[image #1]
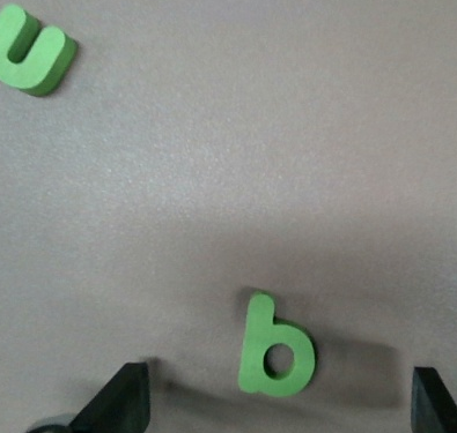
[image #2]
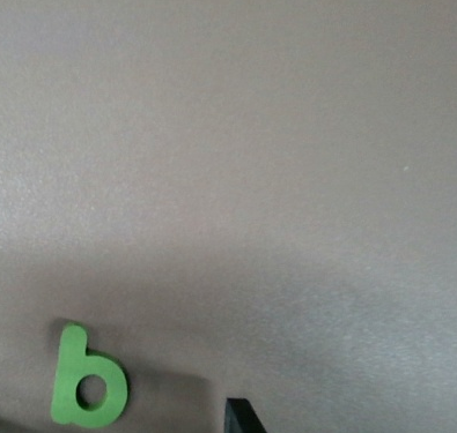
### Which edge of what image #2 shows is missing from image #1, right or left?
Right

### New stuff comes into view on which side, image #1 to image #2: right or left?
Right

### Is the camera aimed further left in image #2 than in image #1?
No

